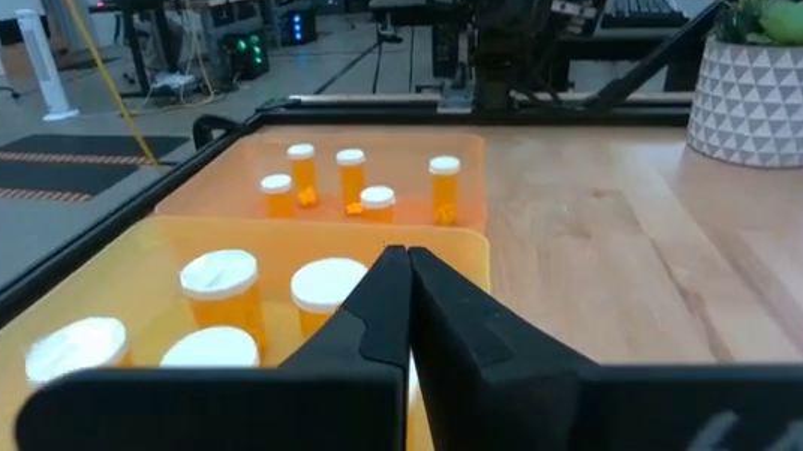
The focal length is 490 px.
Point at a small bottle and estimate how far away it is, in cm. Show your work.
Location: (303, 150)
Edges: (300, 144), (304, 205)
Apparent size = √((304 − 300)² + (205 − 144)²) = 61 px
Physical size ≈ 6.4 cm
Depth = focal length × physical size / apparent size = 490 × 6.4 / 61 = 51.4 cm
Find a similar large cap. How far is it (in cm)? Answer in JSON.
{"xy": [86, 345], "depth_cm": 23.4}
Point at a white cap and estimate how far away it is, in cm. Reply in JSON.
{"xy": [325, 280], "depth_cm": 26.9}
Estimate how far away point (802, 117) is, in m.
0.480
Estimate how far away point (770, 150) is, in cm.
50.0
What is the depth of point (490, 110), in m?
0.695
